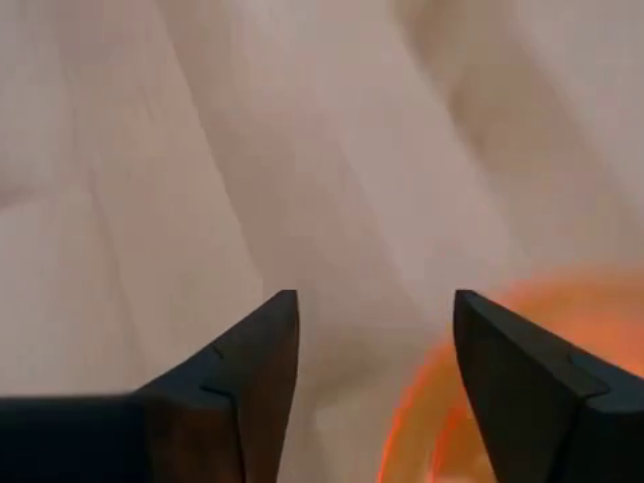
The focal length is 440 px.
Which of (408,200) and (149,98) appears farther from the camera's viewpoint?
(149,98)

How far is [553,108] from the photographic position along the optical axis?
0.566 feet

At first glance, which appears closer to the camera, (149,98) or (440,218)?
(440,218)

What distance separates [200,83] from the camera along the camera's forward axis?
18.8cm

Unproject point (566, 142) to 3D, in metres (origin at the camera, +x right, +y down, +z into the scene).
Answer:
(0.096, -0.039, 0.168)

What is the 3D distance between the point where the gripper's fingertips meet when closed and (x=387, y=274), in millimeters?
51

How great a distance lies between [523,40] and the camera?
182 mm

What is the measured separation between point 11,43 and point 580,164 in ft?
0.82

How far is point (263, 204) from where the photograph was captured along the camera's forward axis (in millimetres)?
170

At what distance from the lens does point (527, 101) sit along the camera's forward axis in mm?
174

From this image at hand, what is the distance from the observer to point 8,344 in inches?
6.38

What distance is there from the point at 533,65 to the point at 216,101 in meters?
0.13

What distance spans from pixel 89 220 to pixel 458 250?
14.2 cm

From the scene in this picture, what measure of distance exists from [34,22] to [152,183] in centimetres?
10.4

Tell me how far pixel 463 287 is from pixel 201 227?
100mm

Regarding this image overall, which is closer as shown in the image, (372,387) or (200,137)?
(372,387)

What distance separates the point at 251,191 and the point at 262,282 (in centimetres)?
3.6

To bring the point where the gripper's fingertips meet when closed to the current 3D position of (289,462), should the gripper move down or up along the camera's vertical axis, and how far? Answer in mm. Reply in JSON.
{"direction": "down", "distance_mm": 53}

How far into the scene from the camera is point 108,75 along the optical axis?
19.2cm

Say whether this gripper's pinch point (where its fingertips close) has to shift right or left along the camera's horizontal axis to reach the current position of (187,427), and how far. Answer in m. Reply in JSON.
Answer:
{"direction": "left", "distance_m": 0.028}

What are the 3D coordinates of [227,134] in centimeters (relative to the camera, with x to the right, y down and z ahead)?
(-3.8, -4.3, 18.0)

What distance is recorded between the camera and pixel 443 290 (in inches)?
6.13

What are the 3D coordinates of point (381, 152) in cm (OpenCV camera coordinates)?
(2.4, -3.5, 17.3)

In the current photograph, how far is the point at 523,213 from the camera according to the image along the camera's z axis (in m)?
0.16

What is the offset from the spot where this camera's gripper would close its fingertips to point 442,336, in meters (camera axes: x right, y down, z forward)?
(0.027, 0.014, 0.043)
